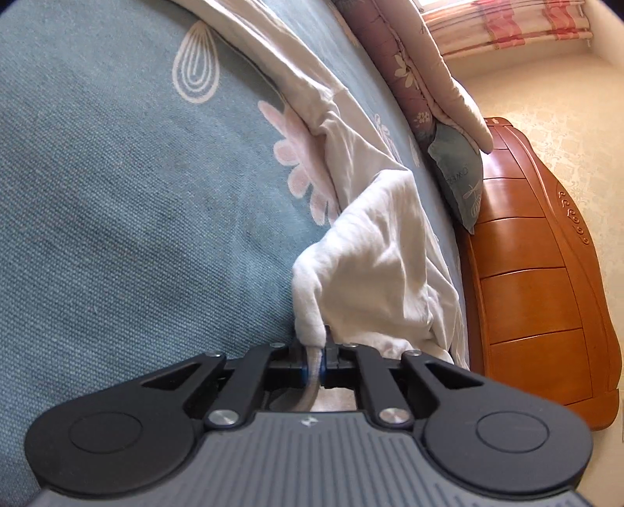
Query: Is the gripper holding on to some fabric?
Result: Yes, a piece of white fabric is pinched between its jaws.
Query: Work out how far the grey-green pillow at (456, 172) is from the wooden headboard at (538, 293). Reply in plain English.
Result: Somewhere around 53.4 cm.
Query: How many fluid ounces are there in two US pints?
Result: 32 US fluid ounces
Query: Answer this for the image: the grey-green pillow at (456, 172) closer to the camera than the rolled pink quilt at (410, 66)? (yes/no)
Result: no
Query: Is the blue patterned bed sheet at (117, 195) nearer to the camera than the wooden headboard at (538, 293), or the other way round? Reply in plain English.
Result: The blue patterned bed sheet is the nearer one.
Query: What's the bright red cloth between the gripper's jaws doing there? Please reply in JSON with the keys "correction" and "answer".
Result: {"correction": "The cloth between the jaws is white, not bright red.", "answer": "It is being gripped, with the rest of it lying across the bed."}
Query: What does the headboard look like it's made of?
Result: It looks like it's made of polished reddish-brown wood.
